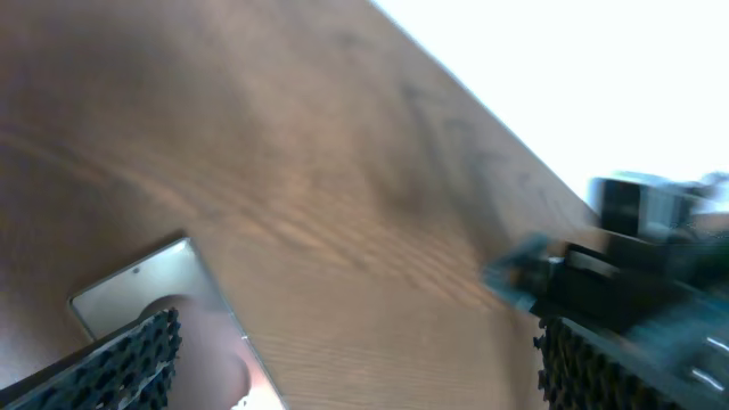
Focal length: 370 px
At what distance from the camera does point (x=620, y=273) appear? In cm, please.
It's about 26.2 centimetres away.
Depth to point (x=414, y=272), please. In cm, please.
The camera is 44.8 centimetres from point (x=414, y=272).
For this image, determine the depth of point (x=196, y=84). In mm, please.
About 301 millimetres.
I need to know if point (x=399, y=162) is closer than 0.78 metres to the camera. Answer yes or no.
yes
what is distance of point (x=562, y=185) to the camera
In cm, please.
It's about 87.1 centimetres away.
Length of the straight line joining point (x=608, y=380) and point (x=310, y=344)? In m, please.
Roughly 0.294 metres in a straight line.
